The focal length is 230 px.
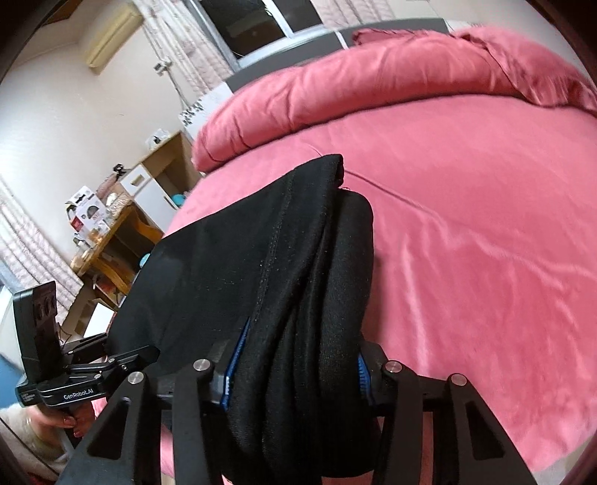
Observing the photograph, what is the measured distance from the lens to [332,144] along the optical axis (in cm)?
42.8

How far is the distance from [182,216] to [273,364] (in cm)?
62.2

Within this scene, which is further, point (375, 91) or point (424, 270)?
point (375, 91)

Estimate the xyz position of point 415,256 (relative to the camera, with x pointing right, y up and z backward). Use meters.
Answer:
(0.109, 0.004, -0.191)

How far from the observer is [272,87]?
0.55 metres

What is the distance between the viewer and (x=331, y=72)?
462 millimetres

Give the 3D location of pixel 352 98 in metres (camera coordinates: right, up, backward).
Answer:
(0.150, 0.431, -0.487)

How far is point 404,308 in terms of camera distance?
169 mm

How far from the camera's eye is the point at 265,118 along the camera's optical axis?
57.6 centimetres

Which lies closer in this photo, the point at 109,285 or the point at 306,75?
the point at 306,75

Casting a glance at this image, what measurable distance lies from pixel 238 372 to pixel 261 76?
193.1cm

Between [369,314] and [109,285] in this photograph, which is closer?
[369,314]

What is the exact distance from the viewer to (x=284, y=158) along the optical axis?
48.6cm

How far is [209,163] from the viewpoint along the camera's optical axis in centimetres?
73.5

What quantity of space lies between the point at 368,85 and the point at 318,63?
0.597ft

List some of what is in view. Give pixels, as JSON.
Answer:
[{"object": "walls", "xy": [75, 123]}]

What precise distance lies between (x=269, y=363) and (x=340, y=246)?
0.05 m

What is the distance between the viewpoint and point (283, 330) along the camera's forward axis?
0.266ft
